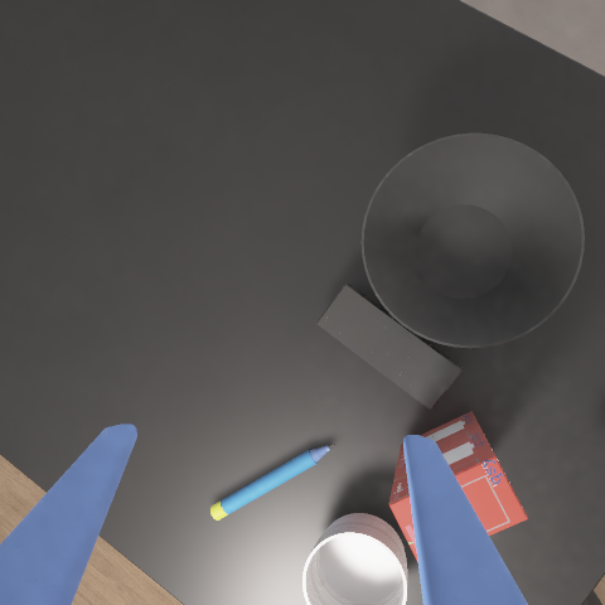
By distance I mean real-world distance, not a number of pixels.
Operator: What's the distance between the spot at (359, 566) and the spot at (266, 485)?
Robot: 9.8 centimeters
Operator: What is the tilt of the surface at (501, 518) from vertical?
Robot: 90°
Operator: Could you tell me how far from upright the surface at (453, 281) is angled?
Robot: 90°
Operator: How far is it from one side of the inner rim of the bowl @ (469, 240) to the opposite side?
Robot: 14.3 centimeters
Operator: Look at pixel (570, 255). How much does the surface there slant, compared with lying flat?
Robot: 70°
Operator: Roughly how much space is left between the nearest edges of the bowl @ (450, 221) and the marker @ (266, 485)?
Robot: 12.8 centimeters
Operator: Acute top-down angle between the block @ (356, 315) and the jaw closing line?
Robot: 35°
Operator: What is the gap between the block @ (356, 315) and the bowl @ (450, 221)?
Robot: 1.8 centimeters
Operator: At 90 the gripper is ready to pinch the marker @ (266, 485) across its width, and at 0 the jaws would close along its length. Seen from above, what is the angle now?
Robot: 33°
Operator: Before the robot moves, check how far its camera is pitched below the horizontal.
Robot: 78°
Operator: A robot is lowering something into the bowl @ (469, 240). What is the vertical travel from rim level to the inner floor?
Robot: 6.5 centimeters
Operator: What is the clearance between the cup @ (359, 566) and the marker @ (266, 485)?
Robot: 4.6 centimeters
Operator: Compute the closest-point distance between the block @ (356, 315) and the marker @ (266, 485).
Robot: 7.2 centimeters
